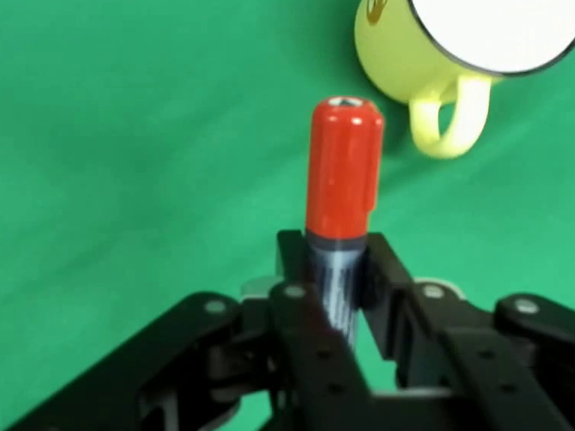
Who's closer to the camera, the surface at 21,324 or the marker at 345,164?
the marker at 345,164
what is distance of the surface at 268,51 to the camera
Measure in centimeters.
32.6 cm
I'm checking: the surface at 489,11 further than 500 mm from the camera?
no
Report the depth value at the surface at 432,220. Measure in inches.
13.7 in
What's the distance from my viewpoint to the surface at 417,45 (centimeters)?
26.4 cm
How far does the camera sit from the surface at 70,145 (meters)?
0.300 m
